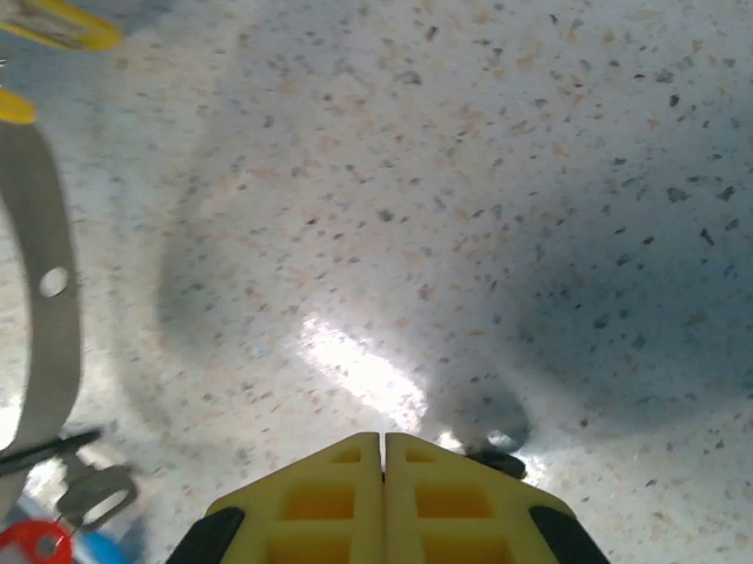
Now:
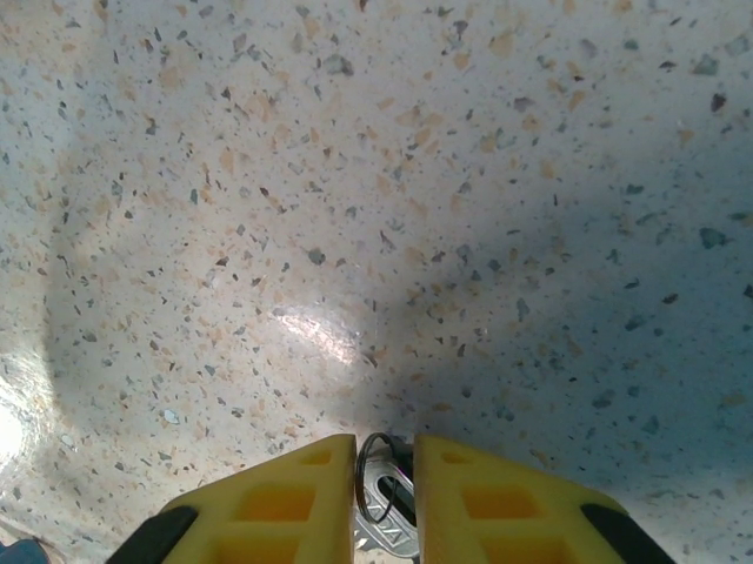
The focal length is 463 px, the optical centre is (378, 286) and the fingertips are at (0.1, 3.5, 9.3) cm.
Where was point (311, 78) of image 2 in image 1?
[390, 86]
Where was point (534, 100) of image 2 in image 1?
[548, 100]
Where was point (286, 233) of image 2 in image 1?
[364, 198]
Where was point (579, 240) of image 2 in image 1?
[581, 198]
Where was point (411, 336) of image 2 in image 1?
[455, 276]
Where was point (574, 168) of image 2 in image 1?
[577, 147]
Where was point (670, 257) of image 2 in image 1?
[646, 210]
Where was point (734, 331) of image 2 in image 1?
[696, 264]
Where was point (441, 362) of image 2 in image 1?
[478, 296]
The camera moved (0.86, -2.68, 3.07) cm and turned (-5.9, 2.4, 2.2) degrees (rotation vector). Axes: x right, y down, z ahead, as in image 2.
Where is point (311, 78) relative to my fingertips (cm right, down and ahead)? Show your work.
In image 1: (390, 86)
Lens distortion: small
Without the rotation = (390, 86) rotated by (5.9, -2.4, -2.2) degrees = (362, 27)
Disparity in x = 362 - 311 = 51 px
Pixels from centre = 362 - 378 = -16 px
Depth = (focal length * move right - pixels from centre * move ahead) / disparity = (463 * 0.86 - (-16) * 3.07) / 51 = (398.18 - (-49.12)) / 51 = 447.3 / 51 = 8.8 cm
Right of the camera = (x - centre x) * depth / focal length = (311 - 378) * 8.8 / 463 = -1.3 cm
Down from the camera = (y - centre y) * depth / focal length = (78 - 286) * 8.8 / 463 = -4.0 cm
From the fingertips = (right, down, depth) - fingertips = (-1.3, -4.0, 8.8) - (0.1, 3.5, 9.3) = (-1.4, -7.5, -0.5) cm
Is that point where the fingertips would close? no
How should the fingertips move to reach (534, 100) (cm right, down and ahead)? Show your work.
In image 1: (548, 100)
Lens distortion: small
Without the rotation = (548, 100) rotated by (5.9, -2.4, -2.2) degrees = (526, 39)
Disparity in y = 39 - 100 = -61 px
Pixels from centre = 39 - 286 = -247 px
Depth = (focal length * move down - pixels from centre * move ahead) / disparity = (463 * (-2.68) - (-247) * 3.07) / (-61) = (-1240.84 - (-758.29)) / (-61) = -482.55 / (-61) = 7.9 cm
Right of the camera = (x - centre x) * depth / focal length = (534 - 378) * 7.9 / 463 = 2.7 cm
Down from the camera = (y - centre y) * depth / focal length = (100 - 286) * 7.9 / 463 = -3.2 cm
From the fingertips = (right, down, depth) - fingertips = (2.7, -3.2, 7.9) - (0.1, 3.5, 9.3) = (2.6, -6.7, -1.4) cm
Is that point where the fingertips would close? no
